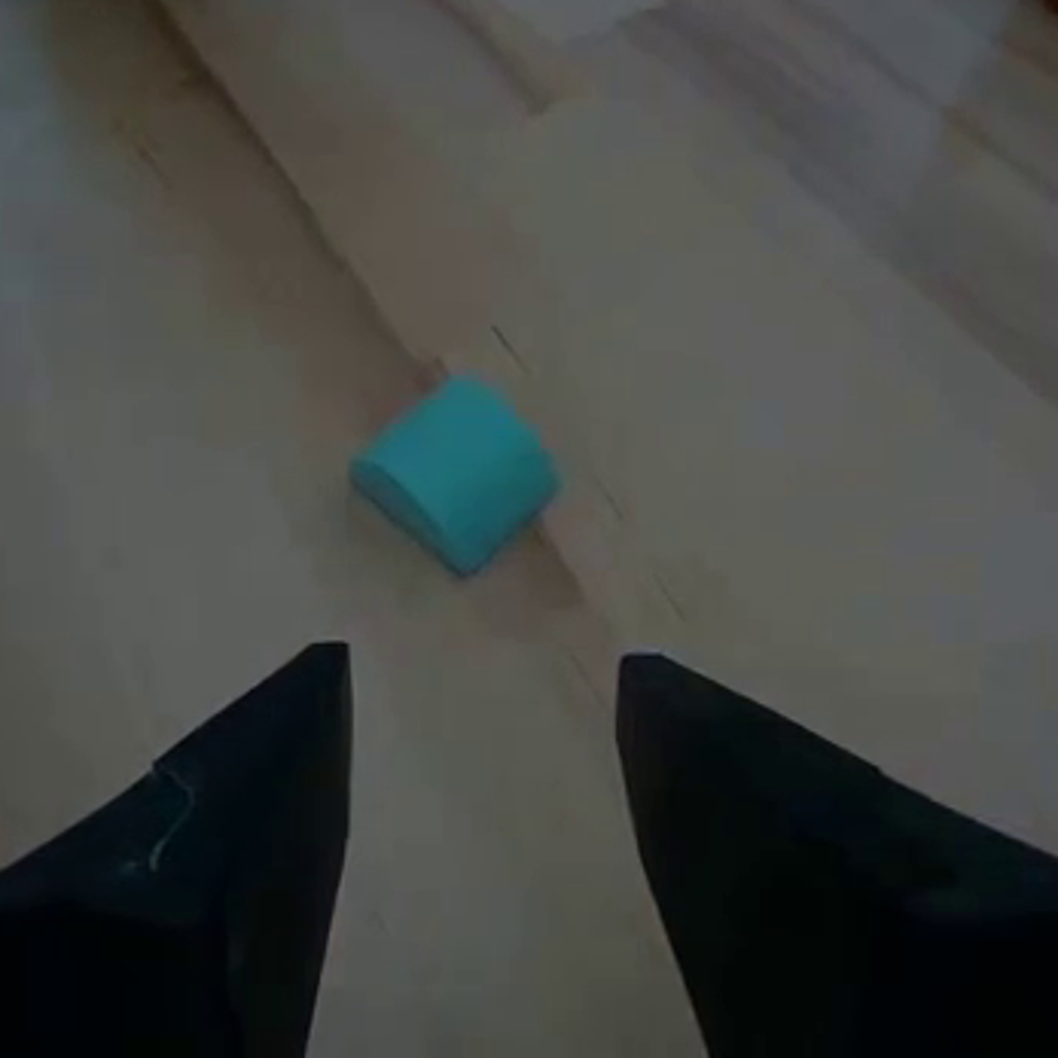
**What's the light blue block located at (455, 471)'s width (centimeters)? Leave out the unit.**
3

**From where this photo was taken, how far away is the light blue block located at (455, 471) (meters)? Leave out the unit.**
0.20

